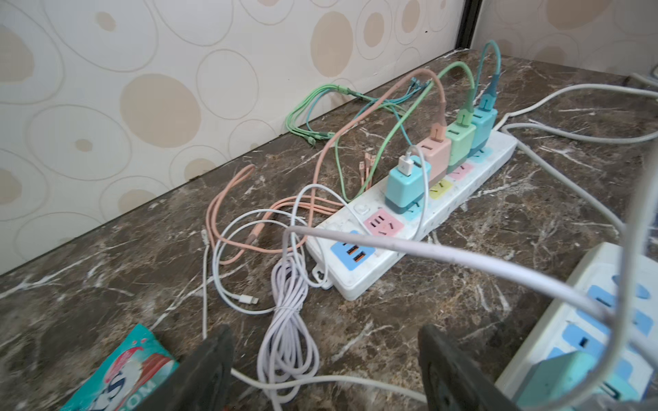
**Question:** If a scanner moves across this frame right to left, which of the long power strip @ (x=357, y=266) or the teal cube-shaped charger plug @ (x=483, y=120) gets scanned earlier?
**Answer:** the teal cube-shaped charger plug

**Question:** Which gripper side, right or left, should face away from the teal cube-shaped charger plug @ (x=483, y=120) for a sideways push, as the camera sees it?
**Answer:** left

